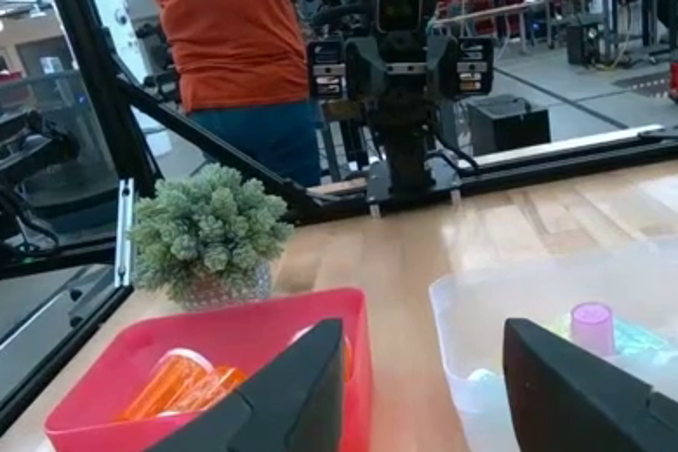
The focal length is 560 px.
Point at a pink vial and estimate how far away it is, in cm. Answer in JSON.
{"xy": [591, 324], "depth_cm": 31.5}
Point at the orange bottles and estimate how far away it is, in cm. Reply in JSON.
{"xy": [172, 386], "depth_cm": 36.8}
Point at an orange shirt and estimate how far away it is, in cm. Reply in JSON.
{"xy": [233, 25], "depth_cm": 121.9}
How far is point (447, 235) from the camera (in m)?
0.63
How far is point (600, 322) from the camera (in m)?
0.32
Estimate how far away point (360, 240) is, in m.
0.67
